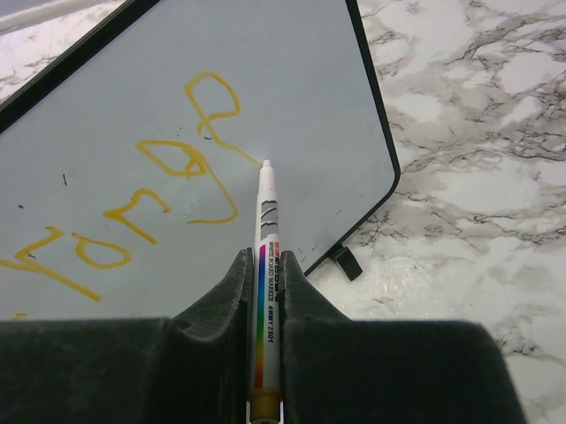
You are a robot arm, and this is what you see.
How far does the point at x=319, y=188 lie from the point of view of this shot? 22.2 cm
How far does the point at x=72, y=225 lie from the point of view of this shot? 14.8 cm
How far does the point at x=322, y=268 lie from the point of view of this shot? 29.3 cm
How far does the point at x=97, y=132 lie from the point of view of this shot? 13.4 cm
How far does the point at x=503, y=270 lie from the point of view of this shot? 26.5 cm
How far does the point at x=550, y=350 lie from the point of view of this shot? 24.3 cm
